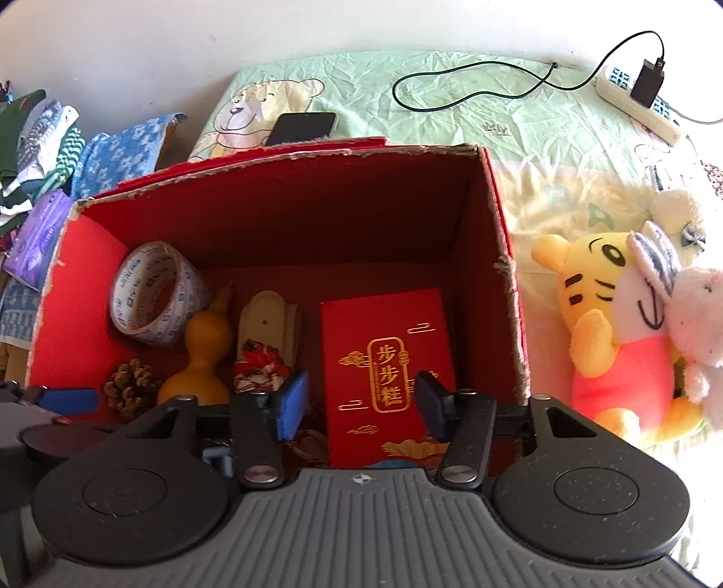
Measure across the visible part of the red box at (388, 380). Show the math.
Physical size ~ 7.7 cm
Endpoints: (326, 384), (453, 376)
Size in the image = sqrt((453 - 326)**2 + (384 - 376)**2) = 127 px
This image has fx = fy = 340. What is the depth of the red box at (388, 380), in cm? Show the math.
Distance from the camera = focal length * physical size / size in the image = 340 * 7.7 / 127 = 20.6 cm
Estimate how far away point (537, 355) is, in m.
0.23
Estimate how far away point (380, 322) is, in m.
0.21
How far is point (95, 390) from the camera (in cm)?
18.9
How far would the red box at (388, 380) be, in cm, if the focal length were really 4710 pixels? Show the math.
Distance from the camera = focal length * physical size / size in the image = 4710 * 7.7 / 127 = 285.6 cm
